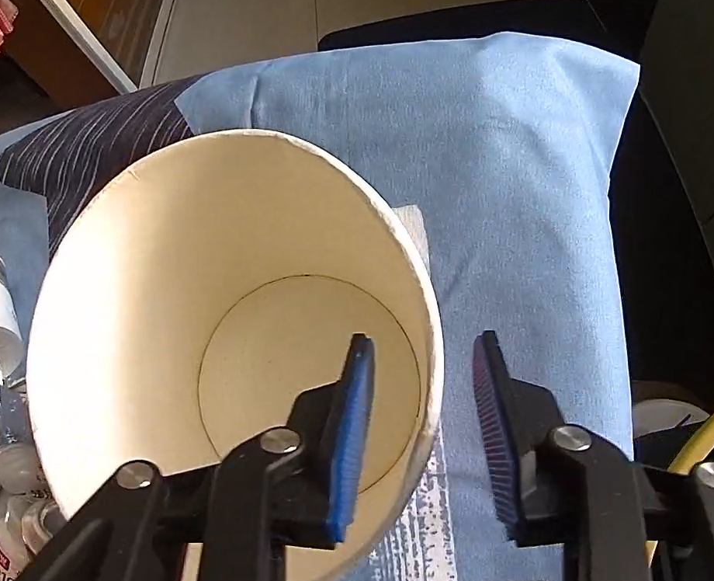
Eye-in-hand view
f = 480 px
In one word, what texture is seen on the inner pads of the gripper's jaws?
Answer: Ridged
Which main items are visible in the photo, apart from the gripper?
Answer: Cream round container, blue cloth, dark patterned fabric, bottles
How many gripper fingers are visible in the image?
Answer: Two
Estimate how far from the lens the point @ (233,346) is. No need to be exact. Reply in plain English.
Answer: The depth is 200 millimeters.
